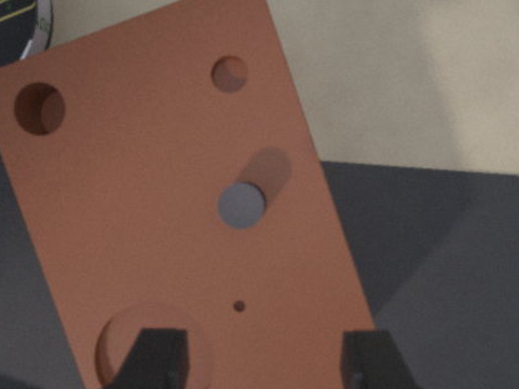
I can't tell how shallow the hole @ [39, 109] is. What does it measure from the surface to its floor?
18 millimetres
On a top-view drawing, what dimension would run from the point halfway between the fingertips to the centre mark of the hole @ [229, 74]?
75 millimetres
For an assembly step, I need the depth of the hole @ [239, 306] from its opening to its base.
4 millimetres
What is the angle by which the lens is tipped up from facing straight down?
5°
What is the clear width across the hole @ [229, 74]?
13 millimetres
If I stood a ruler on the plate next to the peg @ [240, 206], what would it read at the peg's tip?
12 millimetres
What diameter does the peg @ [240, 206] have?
15 millimetres
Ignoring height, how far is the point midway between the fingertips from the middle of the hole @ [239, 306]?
14 millimetres
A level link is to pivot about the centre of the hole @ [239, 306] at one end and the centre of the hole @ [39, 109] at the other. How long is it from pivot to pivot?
98 millimetres
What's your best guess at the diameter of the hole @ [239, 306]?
4 millimetres
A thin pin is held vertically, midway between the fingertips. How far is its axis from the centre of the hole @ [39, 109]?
103 millimetres
